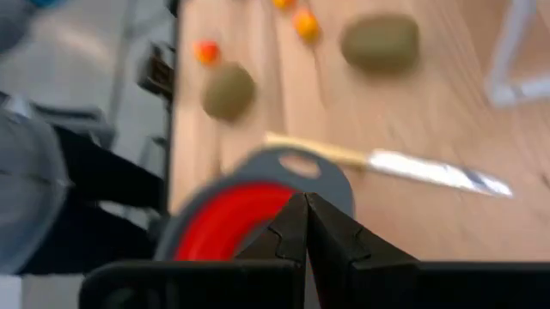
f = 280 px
Lateral offset, tool tip to the pale knife handle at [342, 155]? No need to be exact.
Right: 2 in
I need to line up with the olive-brown oval fruit at [379, 44]. How far sideways? No need to be exact.
Right: 3 in
After going 10 in forward, am I still short of the olive-brown oval fruit at [379, 44]?
No
Quick check: fingertips to the pale knife handle, along the approach axis, how far? No need to be exact.
6 in
